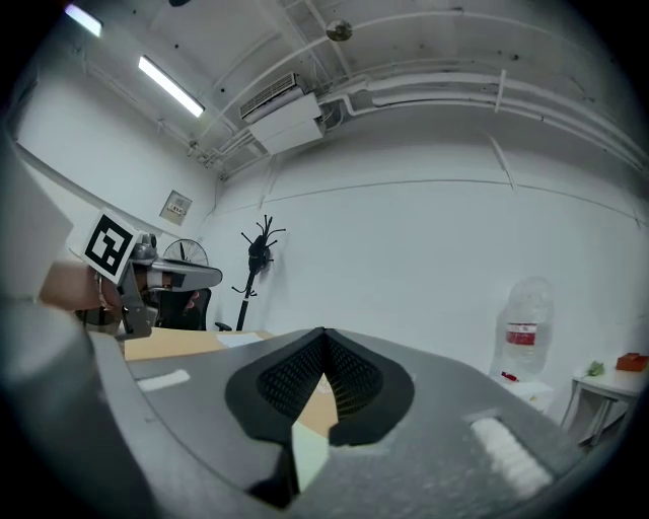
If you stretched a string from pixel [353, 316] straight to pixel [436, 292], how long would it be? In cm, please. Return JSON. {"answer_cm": 51.8}
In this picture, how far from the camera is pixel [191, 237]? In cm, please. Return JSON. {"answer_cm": 239.6}
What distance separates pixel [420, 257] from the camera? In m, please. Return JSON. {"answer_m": 0.853}
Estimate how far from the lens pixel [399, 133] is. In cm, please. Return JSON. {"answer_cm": 125.6}
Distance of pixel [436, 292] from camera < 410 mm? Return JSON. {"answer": false}
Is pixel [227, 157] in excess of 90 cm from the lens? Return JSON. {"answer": true}
